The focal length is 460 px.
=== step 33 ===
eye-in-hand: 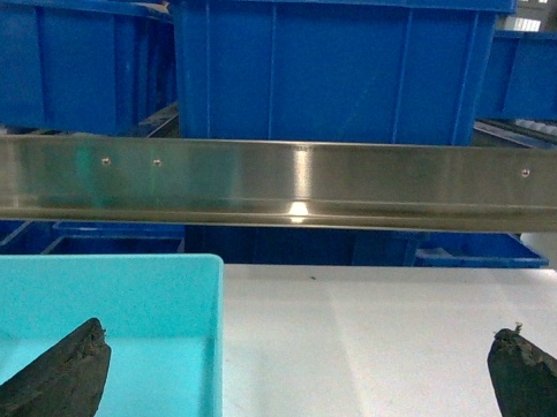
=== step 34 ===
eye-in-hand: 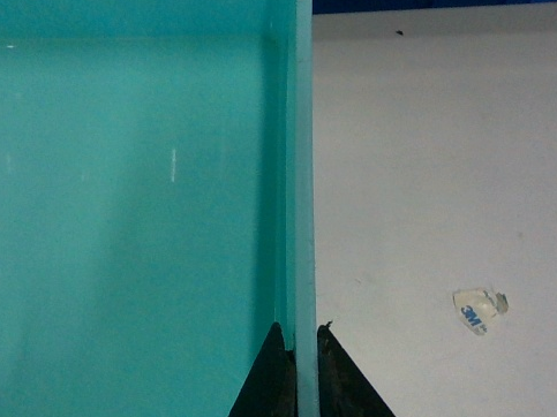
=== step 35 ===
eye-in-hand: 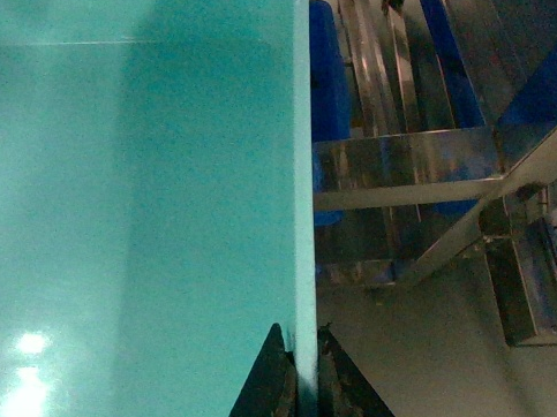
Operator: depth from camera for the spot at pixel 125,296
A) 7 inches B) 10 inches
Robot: A)
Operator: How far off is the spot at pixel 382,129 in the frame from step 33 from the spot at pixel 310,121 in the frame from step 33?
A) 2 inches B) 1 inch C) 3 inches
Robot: C)
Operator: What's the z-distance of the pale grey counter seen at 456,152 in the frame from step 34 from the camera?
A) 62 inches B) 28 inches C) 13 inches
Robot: C)
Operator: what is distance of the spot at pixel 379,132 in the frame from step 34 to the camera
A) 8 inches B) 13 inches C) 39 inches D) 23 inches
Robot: B)
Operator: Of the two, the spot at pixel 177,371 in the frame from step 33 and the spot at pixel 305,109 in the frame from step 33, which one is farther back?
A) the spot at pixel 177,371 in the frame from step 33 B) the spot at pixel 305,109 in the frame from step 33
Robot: B)
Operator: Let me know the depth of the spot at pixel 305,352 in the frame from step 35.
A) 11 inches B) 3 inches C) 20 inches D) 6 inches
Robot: B)
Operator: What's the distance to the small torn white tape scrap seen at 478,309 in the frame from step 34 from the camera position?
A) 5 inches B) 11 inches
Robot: B)
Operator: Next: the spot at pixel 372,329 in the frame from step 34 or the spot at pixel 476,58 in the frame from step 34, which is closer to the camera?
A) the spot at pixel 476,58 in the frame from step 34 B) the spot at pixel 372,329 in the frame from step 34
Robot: B)
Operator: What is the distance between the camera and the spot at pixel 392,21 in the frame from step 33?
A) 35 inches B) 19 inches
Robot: B)
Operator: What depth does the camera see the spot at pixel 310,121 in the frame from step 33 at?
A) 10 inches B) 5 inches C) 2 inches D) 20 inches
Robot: D)
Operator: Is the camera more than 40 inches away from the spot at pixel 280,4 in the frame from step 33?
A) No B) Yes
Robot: A)
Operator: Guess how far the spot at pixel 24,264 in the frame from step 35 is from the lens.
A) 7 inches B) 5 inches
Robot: A)
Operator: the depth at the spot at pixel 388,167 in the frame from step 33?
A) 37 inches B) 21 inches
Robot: B)
